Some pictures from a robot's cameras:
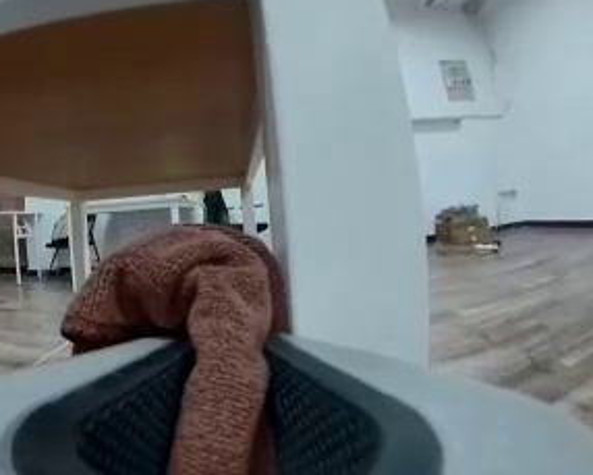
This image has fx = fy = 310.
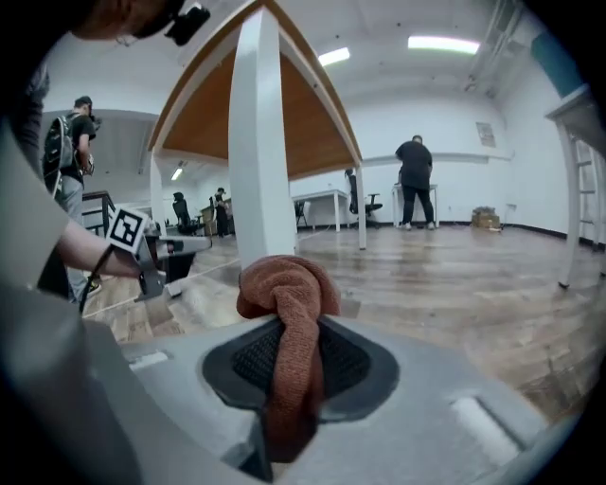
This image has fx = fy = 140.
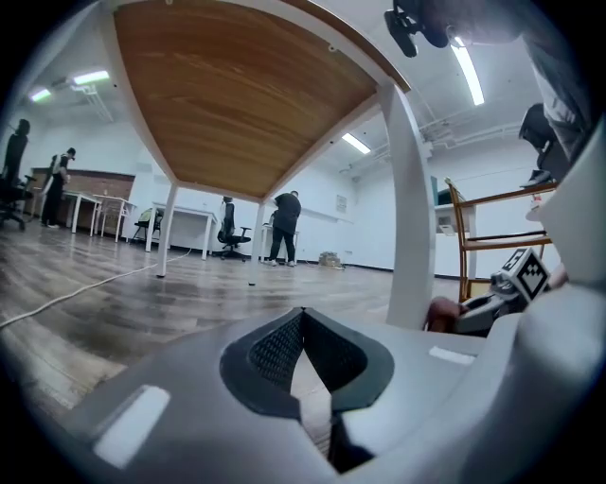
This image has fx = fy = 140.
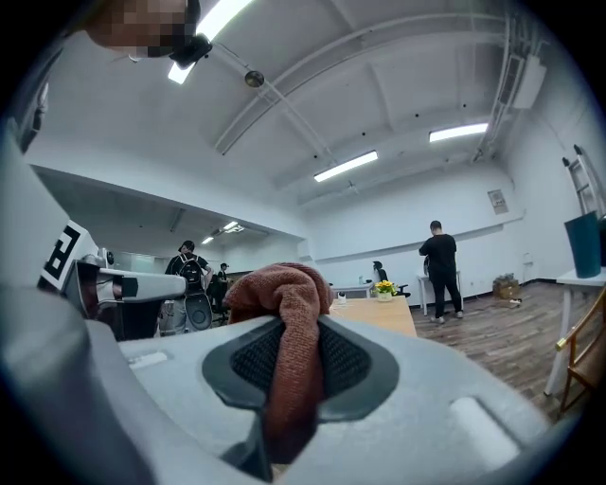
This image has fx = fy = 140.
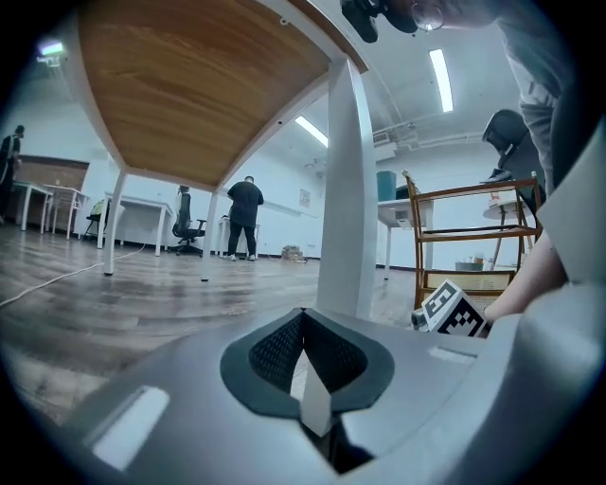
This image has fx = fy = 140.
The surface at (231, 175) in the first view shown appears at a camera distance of 1.11 meters.
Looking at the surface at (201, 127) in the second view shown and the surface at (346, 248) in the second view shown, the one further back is the surface at (346, 248) in the second view shown.
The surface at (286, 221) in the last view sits 4.04 meters from the camera.
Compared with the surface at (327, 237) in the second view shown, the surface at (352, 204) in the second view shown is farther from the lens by 0.56 meters.
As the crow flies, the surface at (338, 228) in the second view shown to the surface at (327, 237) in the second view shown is 0.56 meters.
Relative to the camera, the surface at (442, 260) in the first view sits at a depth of 2.67 meters.
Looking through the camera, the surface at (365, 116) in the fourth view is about 1.80 meters away.
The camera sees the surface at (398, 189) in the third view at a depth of 0.20 meters.
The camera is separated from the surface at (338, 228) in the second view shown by 2.48 meters.
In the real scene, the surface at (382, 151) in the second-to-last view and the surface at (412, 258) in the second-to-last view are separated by 2.36 meters, point to point.
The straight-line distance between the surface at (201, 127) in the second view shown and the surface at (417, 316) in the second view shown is 1.04 meters.
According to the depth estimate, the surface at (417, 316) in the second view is 0.32 meters from the camera.
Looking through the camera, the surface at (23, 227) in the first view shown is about 2.44 meters away.
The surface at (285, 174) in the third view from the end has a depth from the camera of 0.74 meters.
